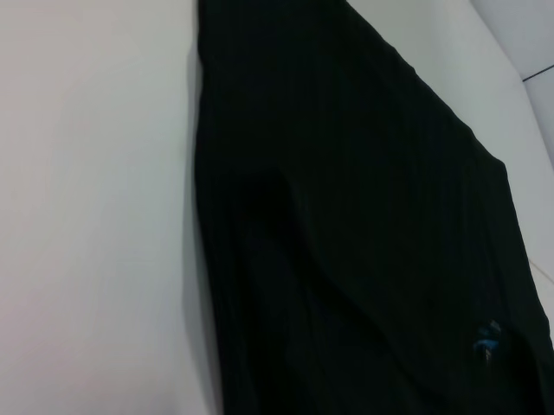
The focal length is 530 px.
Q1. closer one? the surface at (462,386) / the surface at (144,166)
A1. surface at (144,166)

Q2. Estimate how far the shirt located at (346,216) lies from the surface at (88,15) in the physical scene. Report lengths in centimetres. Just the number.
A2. 17.8

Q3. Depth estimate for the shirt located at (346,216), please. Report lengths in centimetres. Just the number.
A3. 32.0

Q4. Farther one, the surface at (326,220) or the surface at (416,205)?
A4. surface at (416,205)

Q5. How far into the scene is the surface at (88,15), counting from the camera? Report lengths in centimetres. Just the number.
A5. 22.9

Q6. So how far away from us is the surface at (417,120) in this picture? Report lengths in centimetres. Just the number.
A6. 49.7

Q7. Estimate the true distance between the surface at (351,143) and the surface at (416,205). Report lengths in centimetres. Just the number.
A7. 9.0

